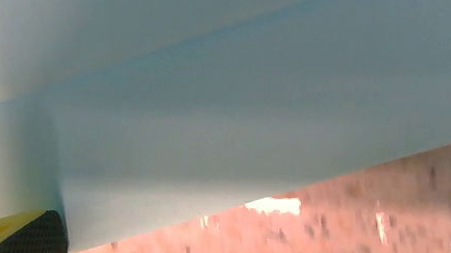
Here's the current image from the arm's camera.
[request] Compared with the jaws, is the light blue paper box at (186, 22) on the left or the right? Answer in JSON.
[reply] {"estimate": "left"}
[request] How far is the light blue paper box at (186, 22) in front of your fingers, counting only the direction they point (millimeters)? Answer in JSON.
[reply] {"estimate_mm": 16}
